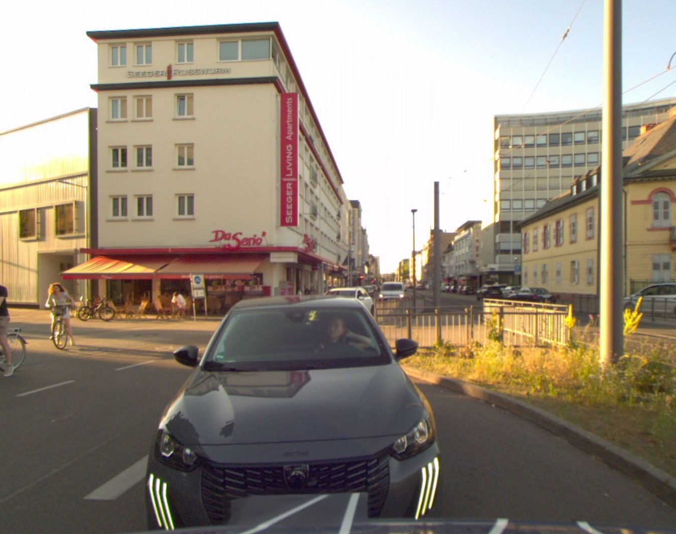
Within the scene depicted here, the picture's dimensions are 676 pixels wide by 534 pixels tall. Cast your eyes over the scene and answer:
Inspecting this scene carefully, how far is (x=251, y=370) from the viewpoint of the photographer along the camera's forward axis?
14.2ft

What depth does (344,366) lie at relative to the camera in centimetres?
375

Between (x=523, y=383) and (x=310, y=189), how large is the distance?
32.7m

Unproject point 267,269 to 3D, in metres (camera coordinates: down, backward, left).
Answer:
(0.20, -25.62, 3.91)

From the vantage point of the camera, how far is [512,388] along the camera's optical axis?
6.59 meters

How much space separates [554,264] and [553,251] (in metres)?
1.38

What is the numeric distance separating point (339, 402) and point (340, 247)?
61525 mm

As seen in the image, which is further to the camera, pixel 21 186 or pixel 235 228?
pixel 21 186

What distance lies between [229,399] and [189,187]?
81.7 ft

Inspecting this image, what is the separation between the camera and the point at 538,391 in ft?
20.3

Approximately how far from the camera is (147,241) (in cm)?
2639

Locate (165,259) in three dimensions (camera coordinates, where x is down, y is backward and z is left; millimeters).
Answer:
(-361, -25410, 9482)

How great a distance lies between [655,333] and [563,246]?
3164 centimetres

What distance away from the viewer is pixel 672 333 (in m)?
14.4

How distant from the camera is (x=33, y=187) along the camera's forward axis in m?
29.9

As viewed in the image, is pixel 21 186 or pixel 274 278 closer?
pixel 274 278

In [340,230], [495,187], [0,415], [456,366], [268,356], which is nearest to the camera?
[268,356]

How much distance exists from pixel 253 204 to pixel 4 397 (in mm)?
19399

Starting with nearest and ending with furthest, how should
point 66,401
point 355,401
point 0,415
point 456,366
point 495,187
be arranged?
point 355,401
point 0,415
point 66,401
point 456,366
point 495,187

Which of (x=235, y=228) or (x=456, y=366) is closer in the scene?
(x=456, y=366)

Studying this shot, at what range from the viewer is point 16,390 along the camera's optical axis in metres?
7.64

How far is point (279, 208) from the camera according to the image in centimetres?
2672

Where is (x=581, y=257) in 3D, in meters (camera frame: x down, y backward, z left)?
(-0.74, -39.52, -21.11)
